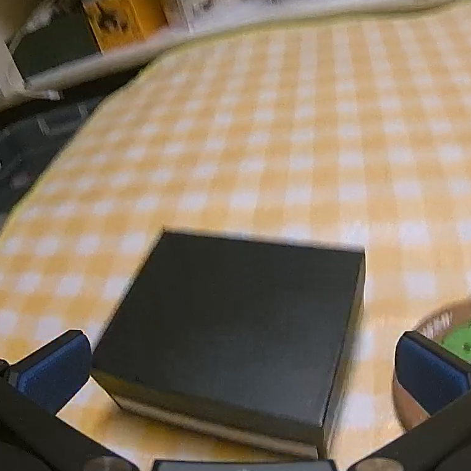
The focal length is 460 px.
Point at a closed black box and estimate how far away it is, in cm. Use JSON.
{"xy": [238, 327], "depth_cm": 20.0}
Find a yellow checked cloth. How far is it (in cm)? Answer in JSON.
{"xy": [368, 122], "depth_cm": 37.4}
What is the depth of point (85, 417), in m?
0.23
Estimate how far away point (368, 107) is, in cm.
39.0
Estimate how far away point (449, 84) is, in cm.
39.0
